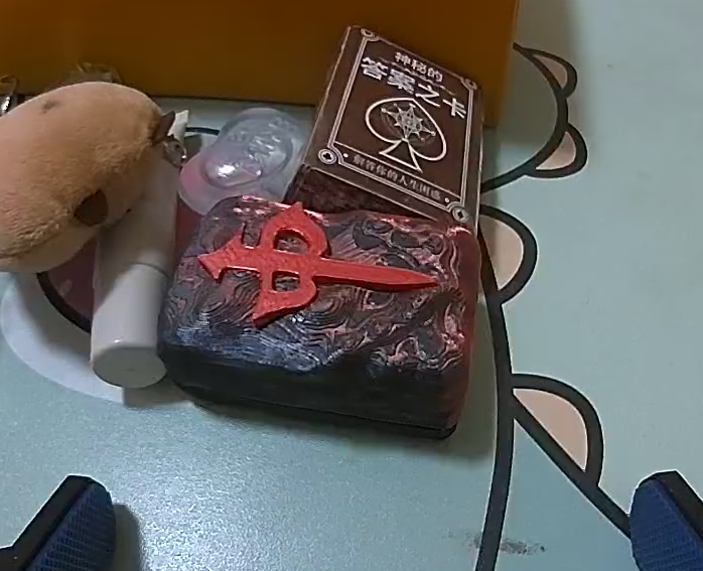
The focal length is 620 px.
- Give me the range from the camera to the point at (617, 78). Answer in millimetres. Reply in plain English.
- In this image, the depth of the point at (617, 78) is roughly 191 mm.
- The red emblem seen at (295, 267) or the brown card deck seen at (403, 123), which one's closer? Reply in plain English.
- Looking at the brown card deck seen at (403, 123) and the red emblem seen at (295, 267), what sits nearer the lens is the red emblem.
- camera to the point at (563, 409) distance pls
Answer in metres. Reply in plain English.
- The z-distance from the camera to the point at (563, 409) is 0.123 m.
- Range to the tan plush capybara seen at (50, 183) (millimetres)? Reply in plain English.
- Measured from the camera, the tan plush capybara seen at (50, 183) is 111 mm away.
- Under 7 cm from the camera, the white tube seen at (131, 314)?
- No.
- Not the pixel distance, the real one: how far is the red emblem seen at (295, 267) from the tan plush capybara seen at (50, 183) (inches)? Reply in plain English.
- Measured point to point, the red emblem seen at (295, 267) and the tan plush capybara seen at (50, 183) are 2.0 in apart.
